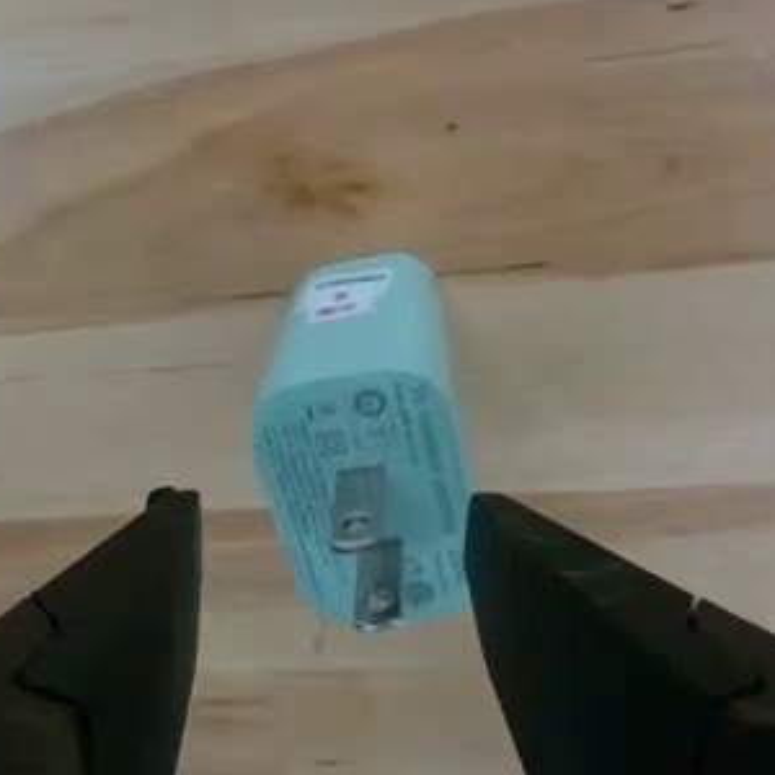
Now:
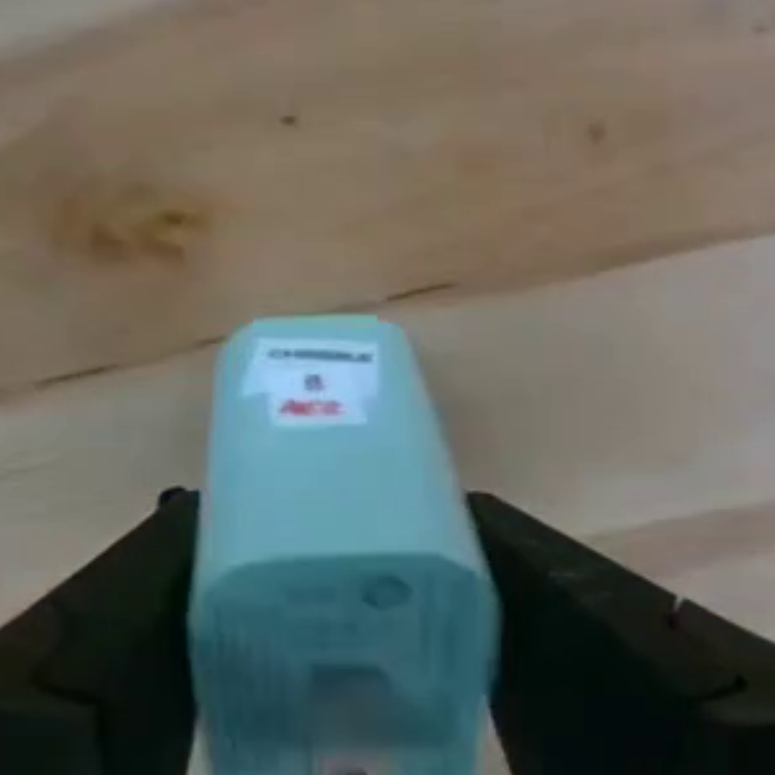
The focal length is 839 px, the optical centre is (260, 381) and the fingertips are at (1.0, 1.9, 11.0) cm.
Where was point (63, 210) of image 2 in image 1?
[276, 170]
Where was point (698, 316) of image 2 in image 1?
[731, 317]
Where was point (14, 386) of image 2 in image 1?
[214, 295]
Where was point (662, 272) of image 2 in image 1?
[706, 278]
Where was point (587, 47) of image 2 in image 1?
[671, 102]
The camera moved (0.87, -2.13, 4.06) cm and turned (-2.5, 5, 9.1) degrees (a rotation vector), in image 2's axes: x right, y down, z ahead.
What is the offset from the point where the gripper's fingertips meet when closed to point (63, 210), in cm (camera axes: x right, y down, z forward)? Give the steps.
Same point in image 1: (276, 170)
Lens distortion: small
Without the rotation = (276, 170) rotated by (2.5, -5, -9.1) degrees = (166, 136)
Disparity in x = 166 - 63 = 103 px
Pixels from centre = 166 - 260 = -94 px
Depth = (focal length * move right - pixels from centre * move ahead) / disparity = (839 * 0.87 - (-94) * 4.06) / 103 = (729.93 - (-381.64)) / 103 = 1111.57 / 103 = 10.8 cm
Right of the camera = (x - centre x) * depth / focal length = (63 - 260) * 10.8 / 839 = -2.5 cm
Down from the camera = (y - centre y) * depth / focal length = (210 - 381) * 10.8 / 839 = -2.2 cm
From the fingertips = (right, down, depth) - fingertips = (-2.5, -2.2, 10.8) - (1.0, 1.9, 11.0) = (-3.5, -4.1, -0.2) cm
Between the fingers? no
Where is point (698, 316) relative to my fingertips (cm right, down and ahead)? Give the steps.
Same point in image 1: (731, 317)
Lens distortion: small
Without the rotation = (731, 317) rotated by (2.5, -5, -9.1) degrees = (624, 218)
Disparity in y = 218 - 316 = -98 px
Pixels from centre = 218 - 381 = -163 px
Depth = (focal length * move down - pixels from centre * move ahead) / disparity = (839 * (-2.13) - (-163) * 4.06) / (-98) = (-1787.07 - (-661.78)) / (-98) = -1125.29 / (-98) = 11.5 cm
Right of the camera = (x - centre x) * depth / focal length = (698 - 260) * 11.5 / 839 = 6.0 cm
Down from the camera = (y - centre y) * depth / focal length = (316 - 381) * 11.5 / 839 = -0.9 cm
From the fingertips = (right, down, depth) - fingertips = (6.0, -0.9, 11.5) - (1.0, 1.9, 11.0) = (5.0, -2.8, 0.5) cm
Between the fingers? no
